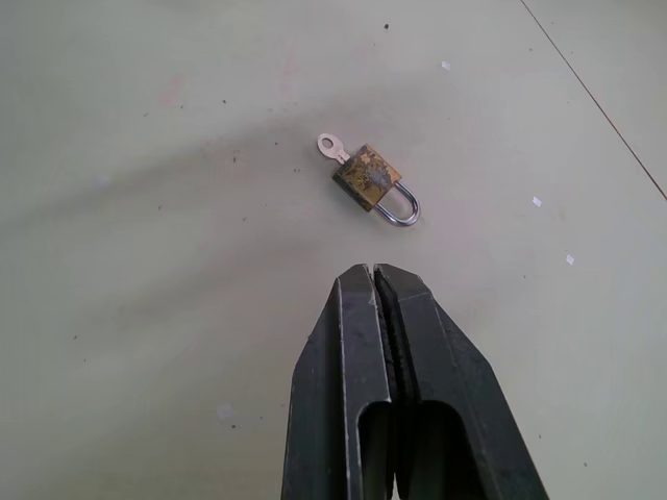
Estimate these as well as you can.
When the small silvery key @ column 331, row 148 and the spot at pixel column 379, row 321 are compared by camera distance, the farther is the small silvery key @ column 331, row 148.
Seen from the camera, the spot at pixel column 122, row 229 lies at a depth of 14.3 cm.
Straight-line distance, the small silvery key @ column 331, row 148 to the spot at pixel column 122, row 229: 9.2 cm.
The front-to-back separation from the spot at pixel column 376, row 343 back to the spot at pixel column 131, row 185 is 8.3 cm.
